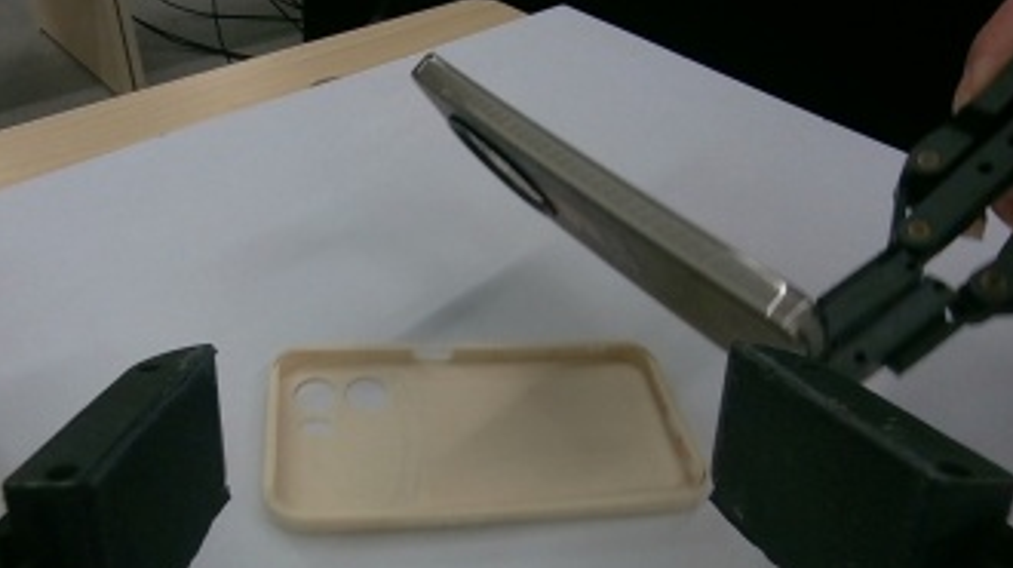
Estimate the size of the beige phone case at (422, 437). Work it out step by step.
Real span: about 16.9 cm
Edge pixels: (267, 440), (685, 434)
Span in the image = sqrt((685 - 267)^2 + (440 - 434)^2) = 418 px
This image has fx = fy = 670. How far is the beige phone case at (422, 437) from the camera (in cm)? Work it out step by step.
Distance = focal length * real span / span in the image = 670 * 16.9 / 418 = 27.1 cm
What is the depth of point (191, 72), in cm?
180.7
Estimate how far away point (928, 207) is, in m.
0.184
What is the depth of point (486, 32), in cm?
54.5
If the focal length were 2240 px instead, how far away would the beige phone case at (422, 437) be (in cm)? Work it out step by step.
Distance = focal length * real span / span in the image = 2240 * 16.9 / 418 = 90.6 cm
